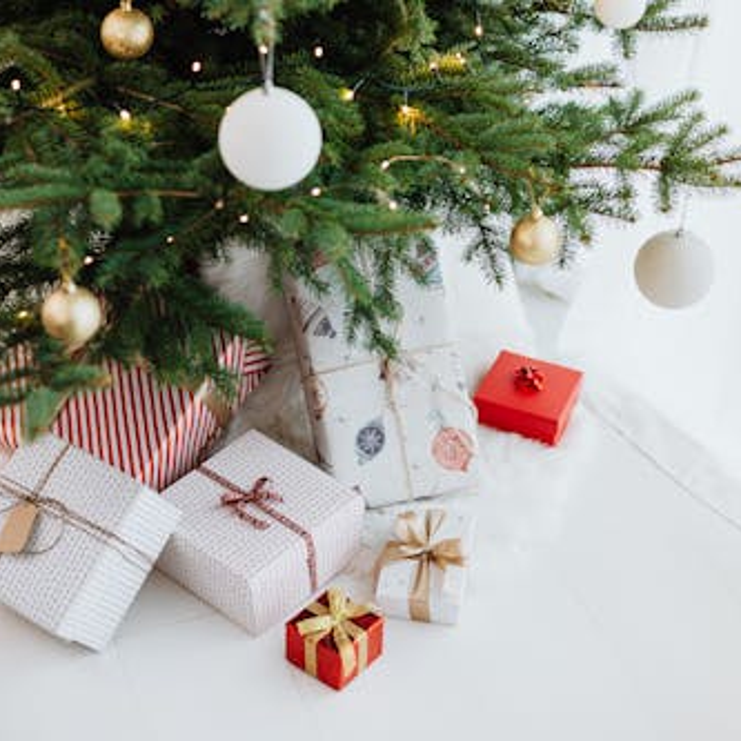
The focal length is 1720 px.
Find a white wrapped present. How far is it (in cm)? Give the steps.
Location: (388, 397)
Edges: (328, 268), (432, 495)
Span in pixels = sqrt((432 - 328)**2 + (495 - 268)**2) = 250 px
Physical span ~ 31.2 cm
Depth = focal length * physical span / span in pixels = 1720 * 31.2 / 250 = 214.7 cm
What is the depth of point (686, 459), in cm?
225.0
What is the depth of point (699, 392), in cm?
236.1
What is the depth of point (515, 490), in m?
2.19
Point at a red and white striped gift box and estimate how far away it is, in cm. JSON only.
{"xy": [139, 419], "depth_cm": 204.8}
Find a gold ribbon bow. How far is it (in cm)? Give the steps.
Location: (421, 552)
Edges: (415, 619), (428, 510)
Span in pixels = sqrt((428 - 415)**2 + (619 - 510)**2) = 110 px
Physical span ~ 13.0 cm
Depth = focal length * physical span / span in pixels = 1720 * 13.0 / 110 = 203.3 cm
